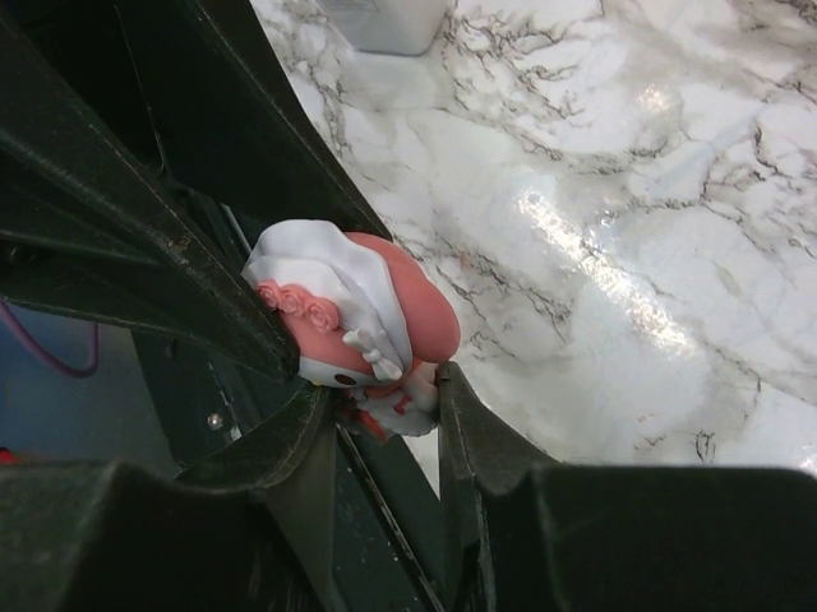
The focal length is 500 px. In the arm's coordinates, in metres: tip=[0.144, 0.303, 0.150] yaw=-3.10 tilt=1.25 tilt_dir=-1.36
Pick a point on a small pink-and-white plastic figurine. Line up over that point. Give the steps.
Small pink-and-white plastic figurine: pixel (373, 328)
Going straight down, the gripper lands at: (391, 374)
Offset right in the image ~ 0.020 m (as if seen from straight overhead; perspective puts the point's pixel left of the landing spot)
Offset up in the image ~ 0.000 m
Image right, in the arm's axes = (cos(yaw), sin(yaw)) = (cos(-3.10), sin(-3.10)) = (-0.999, -0.042)
Image up, in the arm's axes = (-sin(yaw), cos(yaw)) = (0.042, -0.999)
Move = offset right * image right + offset up * image up = 0.020 * (-0.999, -0.042) + 0.000 * (0.042, -0.999) = (-0.020, -0.001) m
Goal = tip + move = (0.144, 0.303) + (-0.020, -0.001) = (0.124, 0.302) m
Length of the move = sqrt((-0.020)**2 + (-0.001)**2) = 0.02002 m
Lined up already (within 0.02 m)? 0.02002 >= 0.02, so no
